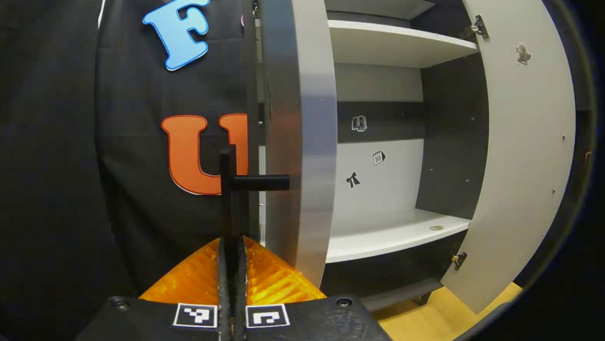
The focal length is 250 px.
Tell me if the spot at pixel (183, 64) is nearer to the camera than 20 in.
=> no
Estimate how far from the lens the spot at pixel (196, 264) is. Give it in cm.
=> About 10.5 cm.
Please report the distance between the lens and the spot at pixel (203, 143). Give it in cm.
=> The camera is 73.2 cm from the spot at pixel (203, 143).
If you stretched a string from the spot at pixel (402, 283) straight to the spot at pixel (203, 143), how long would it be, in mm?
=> My estimate is 784 mm.
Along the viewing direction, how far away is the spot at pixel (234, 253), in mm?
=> I'd estimate 121 mm.
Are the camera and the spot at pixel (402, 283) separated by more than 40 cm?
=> yes
